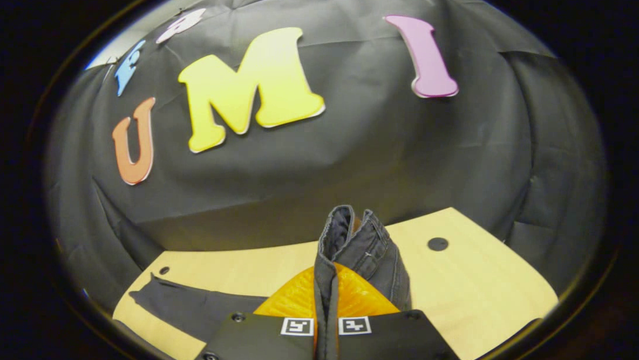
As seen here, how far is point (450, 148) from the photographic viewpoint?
410 millimetres

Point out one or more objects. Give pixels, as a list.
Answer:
- jeans (358, 248)

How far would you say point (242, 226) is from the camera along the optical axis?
0.460 metres

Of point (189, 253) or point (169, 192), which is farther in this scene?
point (189, 253)

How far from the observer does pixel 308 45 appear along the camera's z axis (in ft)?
1.111

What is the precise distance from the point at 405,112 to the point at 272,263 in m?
0.514

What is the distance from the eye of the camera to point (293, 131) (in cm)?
38.7

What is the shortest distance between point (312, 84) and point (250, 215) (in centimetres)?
38.1

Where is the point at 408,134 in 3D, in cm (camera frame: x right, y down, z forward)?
(20.4, -12.1, 39.2)

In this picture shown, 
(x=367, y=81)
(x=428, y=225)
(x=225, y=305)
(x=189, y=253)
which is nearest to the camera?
(x=225, y=305)

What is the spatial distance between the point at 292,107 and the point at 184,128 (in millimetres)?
301

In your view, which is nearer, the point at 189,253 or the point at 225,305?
the point at 225,305

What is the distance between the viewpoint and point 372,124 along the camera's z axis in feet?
1.248

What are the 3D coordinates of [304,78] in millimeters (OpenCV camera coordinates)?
(-34, -253, 358)

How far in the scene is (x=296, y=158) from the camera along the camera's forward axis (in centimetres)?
40.1

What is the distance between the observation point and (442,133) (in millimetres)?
396

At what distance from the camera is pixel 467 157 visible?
419mm

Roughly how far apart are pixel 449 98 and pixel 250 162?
537mm
